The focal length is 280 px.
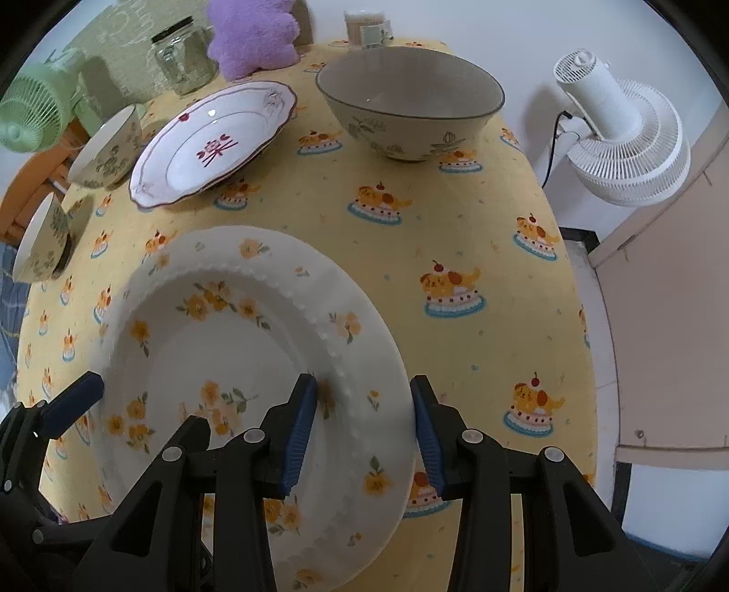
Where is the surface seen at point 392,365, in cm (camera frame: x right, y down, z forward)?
(1.2, 2.1, 10.9)

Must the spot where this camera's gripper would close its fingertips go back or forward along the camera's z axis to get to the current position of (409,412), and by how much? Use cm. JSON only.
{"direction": "back", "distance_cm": 2.6}

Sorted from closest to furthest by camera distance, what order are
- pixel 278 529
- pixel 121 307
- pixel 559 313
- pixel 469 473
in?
pixel 469 473 < pixel 278 529 < pixel 121 307 < pixel 559 313

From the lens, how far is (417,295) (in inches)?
6.35

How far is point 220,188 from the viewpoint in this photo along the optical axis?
0.199 m

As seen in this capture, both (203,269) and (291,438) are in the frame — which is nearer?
(291,438)

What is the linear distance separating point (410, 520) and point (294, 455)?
0.097 metres

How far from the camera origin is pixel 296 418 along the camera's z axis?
0.293ft

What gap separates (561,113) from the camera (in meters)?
0.287

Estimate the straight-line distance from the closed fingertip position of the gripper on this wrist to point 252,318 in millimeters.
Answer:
68

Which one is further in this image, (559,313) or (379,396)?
(559,313)

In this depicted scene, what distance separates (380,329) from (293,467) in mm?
63

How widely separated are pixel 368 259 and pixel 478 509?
145 mm

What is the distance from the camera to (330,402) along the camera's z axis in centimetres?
11.6

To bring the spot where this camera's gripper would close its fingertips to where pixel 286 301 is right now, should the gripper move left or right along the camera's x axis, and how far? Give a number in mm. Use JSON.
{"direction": "left", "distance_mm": 35}

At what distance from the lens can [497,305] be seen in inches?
6.16

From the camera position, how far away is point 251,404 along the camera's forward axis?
13.4cm

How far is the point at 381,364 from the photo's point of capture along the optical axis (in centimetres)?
10.9

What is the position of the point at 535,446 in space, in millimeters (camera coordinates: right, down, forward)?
(102, 80, 130)

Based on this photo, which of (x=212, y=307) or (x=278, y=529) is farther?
(x=212, y=307)

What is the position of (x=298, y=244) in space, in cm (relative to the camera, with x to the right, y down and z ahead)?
(-3.0, -3.2, 12.8)

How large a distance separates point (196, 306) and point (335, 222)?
0.336ft

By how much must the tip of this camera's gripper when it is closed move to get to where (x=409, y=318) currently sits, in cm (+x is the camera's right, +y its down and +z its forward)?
(2.6, -3.3, 2.8)

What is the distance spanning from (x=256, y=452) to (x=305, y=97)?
0.317m

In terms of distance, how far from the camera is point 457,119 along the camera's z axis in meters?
0.115

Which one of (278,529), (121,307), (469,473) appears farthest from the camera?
(121,307)

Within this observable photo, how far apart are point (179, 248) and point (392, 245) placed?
13.0cm
